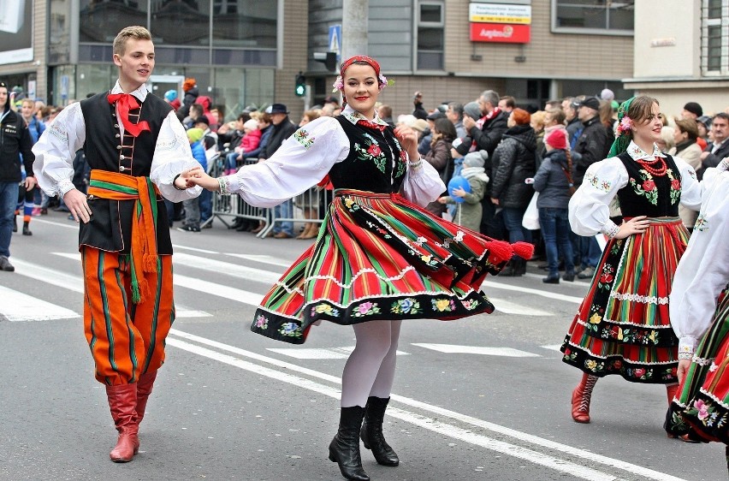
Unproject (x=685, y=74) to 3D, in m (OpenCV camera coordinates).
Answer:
(5.58, -2.87, 21.59)

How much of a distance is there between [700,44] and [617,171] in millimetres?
15555

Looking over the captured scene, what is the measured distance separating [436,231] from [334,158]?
0.58 metres

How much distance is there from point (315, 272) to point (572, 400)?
215cm

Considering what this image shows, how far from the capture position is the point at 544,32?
35.9m

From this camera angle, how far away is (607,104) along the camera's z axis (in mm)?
13773

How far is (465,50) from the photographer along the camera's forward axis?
1393 inches

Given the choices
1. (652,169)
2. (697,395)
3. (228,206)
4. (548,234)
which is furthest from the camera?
(228,206)

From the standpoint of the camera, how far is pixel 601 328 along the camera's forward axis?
685cm

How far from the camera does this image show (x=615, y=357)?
6852 mm

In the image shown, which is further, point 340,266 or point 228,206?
point 228,206

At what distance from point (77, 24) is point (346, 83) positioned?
32.2m

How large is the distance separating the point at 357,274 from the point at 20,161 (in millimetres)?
9139

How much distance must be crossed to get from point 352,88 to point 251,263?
9.12 metres

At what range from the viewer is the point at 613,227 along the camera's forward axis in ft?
22.6

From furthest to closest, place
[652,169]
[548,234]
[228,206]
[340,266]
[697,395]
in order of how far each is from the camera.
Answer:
1. [228,206]
2. [548,234]
3. [652,169]
4. [340,266]
5. [697,395]

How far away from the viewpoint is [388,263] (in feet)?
18.1

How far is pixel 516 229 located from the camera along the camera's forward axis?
13.9 meters

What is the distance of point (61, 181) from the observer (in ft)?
20.0

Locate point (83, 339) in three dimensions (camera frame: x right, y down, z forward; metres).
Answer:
(-2.06, 0.72, 9.12)

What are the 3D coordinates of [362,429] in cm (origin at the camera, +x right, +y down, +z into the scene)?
(-1, 90, 596)

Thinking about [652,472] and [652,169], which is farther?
[652,169]

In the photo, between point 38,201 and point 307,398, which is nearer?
point 307,398
